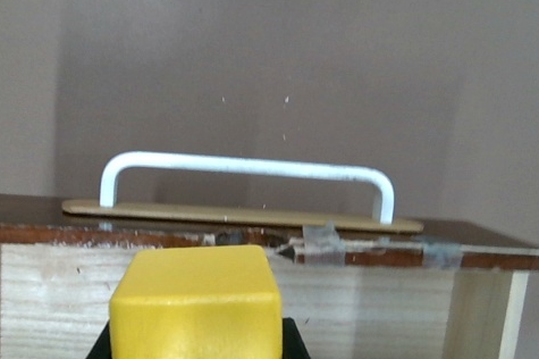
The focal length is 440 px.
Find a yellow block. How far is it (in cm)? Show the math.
Position in the image: (194, 345)
Opposite edges: (112, 349), (282, 346)
Size in the image = sqrt((282 - 112)^2 + (349 - 346)^2) = 170 px
Actual size ≈ 4.9 cm
Distance = focal length * actual size / size in the image = 440 * 4.9 / 170 = 12.7 cm
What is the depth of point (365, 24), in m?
0.378
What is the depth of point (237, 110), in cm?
38.2
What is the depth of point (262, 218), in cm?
23.9
